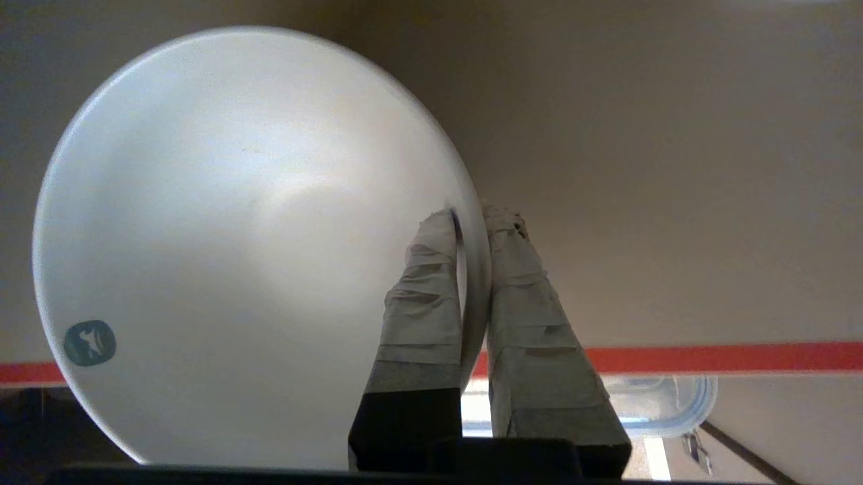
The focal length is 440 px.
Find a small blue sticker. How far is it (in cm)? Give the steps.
Position in the image: (88, 342)
Edge pixels: (85, 321), (94, 365)
Apparent span = sqrt((94 - 85)^2 + (365 - 321)^2) = 45 px
Physical span: about 1.4 cm
Depth = focal length * physical span / apparent span = 440 * 1.4 / 45 = 13.7 cm
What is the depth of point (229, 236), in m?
0.161
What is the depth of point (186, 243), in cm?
15.2
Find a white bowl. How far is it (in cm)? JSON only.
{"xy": [256, 166], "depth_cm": 15.5}
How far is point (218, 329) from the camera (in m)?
0.155
